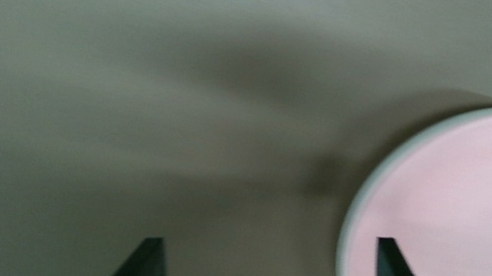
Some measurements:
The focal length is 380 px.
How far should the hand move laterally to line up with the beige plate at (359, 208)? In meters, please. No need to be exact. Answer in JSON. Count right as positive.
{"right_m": 0.05}
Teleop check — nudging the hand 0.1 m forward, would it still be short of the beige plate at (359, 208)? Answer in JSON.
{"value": false}
